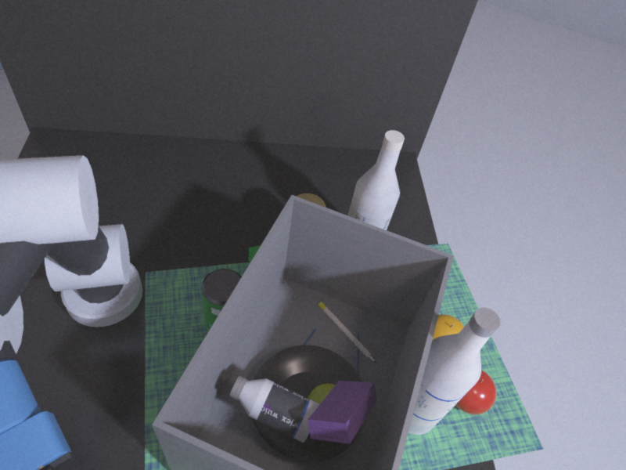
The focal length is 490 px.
Query: Work out how far the bottle at 451,370 is from the camera's viewpoint. Tell me briefly.
Result: Close to 614 millimeters.
Query: How far does the pen at 346,331 lie from the point of view of this shot? Tell me briefly.
Result: Looks like 854 millimeters.
Query: depth of the point at 446,52
Answer in a sentence.
Result: That's 993 millimeters.
Query: Straight-line distance, the box at 342,412 to the bottle at 451,370? Answer in a sentence.
Result: The distance is about 148 millimeters.
